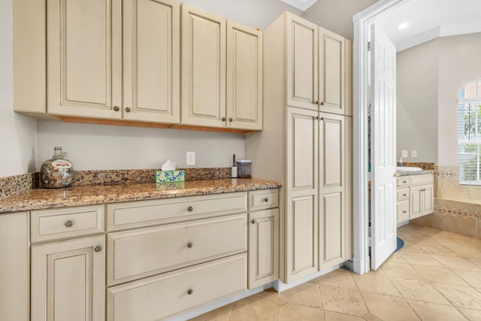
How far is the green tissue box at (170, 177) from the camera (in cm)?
179.3
